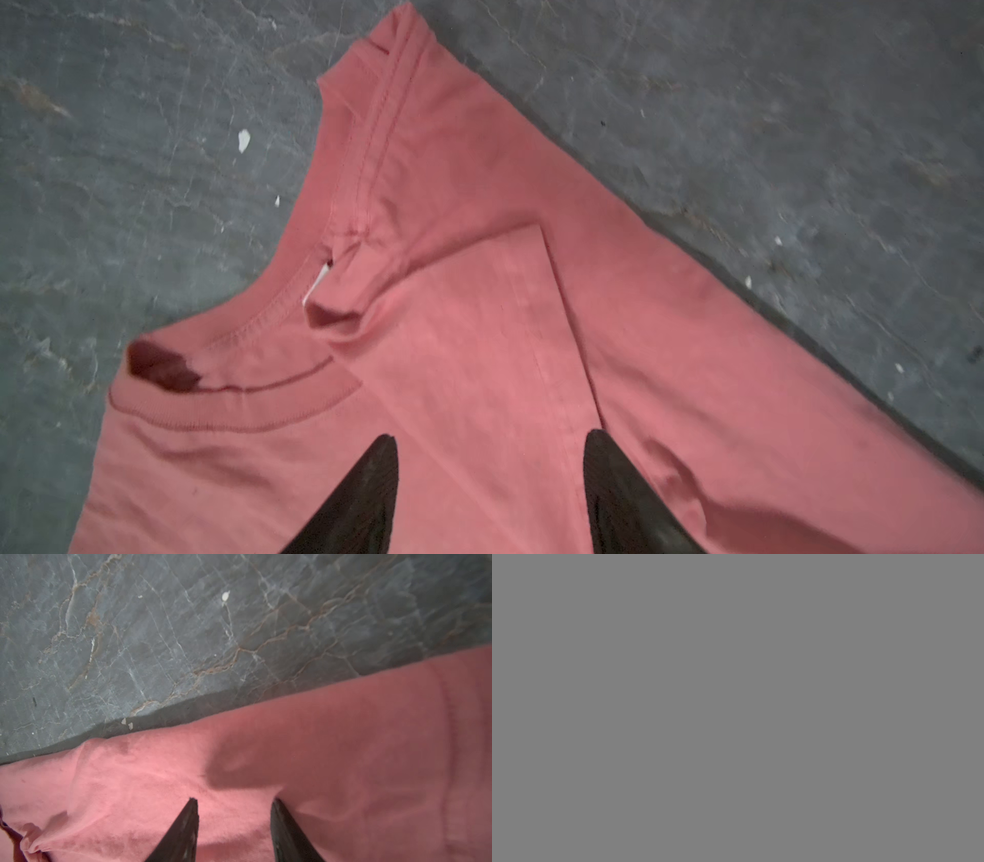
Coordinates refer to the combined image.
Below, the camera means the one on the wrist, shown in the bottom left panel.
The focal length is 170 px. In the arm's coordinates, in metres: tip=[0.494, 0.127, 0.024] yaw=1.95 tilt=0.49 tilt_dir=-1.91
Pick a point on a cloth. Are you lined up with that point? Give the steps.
Cloth: pixel (319, 753)
Going straight down, the gripper lands at: (237, 799)
Offset right in the picture ~ 0.041 m
Offset up in the picture ~ 0.032 m
Picture right, in the arm's axes = (cos(yaw), sin(yaw)) = (cos(1.95), sin(1.95)) = (-0.370, 0.929)
Picture up, in the arm's axes = (-sin(yaw), cos(yaw)) = (-0.929, -0.370)
Move = offset right * picture right + offset up * picture up = 0.041 * (-0.370, 0.929) + 0.032 * (-0.929, -0.370) = (-0.045, 0.026) m
Target = tip + move = (0.494, 0.127) + (-0.045, 0.026) = (0.449, 0.153) m
Distance to move = sqrt((-0.045)**2 + 0.026**2) = 0.052 m
Lined up (within 0.02 m)? 0.052 >= 0.02, so no
